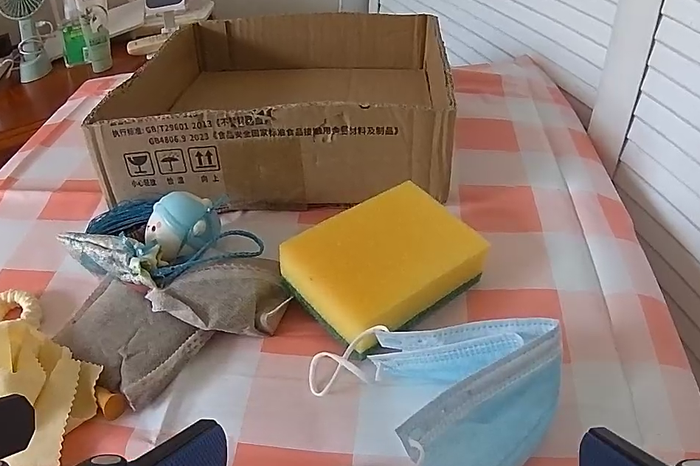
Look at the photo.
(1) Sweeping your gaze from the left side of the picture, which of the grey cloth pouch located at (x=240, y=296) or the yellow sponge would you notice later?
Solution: the yellow sponge
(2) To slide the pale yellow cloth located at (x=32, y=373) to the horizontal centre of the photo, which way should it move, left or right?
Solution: right
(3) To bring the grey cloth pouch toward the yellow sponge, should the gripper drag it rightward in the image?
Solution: yes
